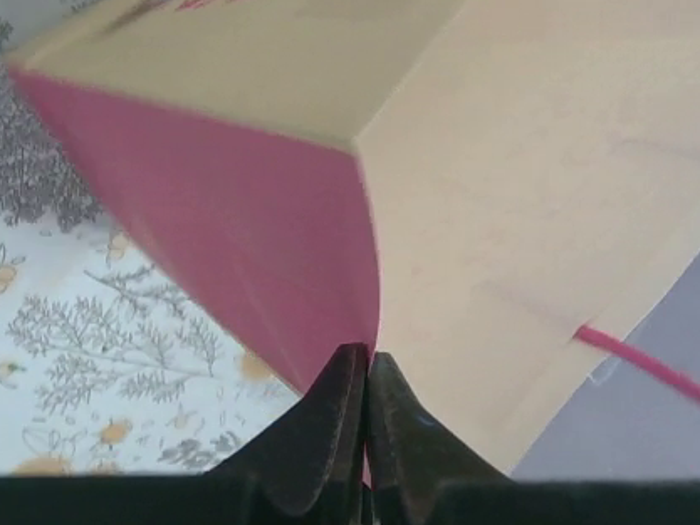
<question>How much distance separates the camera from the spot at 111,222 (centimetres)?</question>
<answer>37.4 cm</answer>
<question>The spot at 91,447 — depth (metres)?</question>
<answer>0.423 m</answer>
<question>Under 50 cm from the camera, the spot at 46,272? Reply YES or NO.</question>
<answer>YES</answer>
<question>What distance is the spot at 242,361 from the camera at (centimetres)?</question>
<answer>48.0 cm</answer>
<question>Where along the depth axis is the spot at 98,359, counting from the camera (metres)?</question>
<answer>0.403 m</answer>
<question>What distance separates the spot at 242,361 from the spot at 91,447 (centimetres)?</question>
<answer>11.5 cm</answer>
